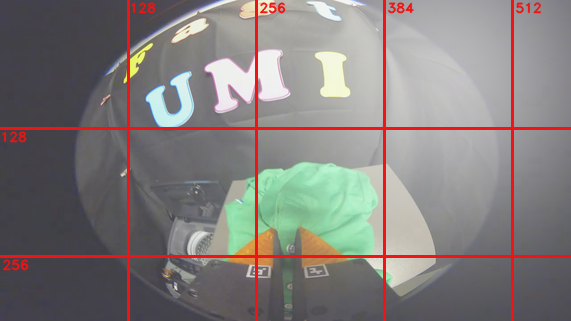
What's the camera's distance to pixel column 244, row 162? approximately 0.786 meters
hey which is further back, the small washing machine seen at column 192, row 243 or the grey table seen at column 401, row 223 the small washing machine
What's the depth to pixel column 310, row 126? approximately 0.721 meters
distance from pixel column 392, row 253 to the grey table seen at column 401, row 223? approximately 0.068 meters
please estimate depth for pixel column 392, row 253 approximately 0.145 meters
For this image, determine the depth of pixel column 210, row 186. approximately 0.369 meters
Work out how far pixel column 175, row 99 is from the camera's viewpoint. approximately 0.486 meters
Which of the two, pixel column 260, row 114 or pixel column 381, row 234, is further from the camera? pixel column 260, row 114
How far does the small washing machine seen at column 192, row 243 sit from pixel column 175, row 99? approximately 0.803 meters
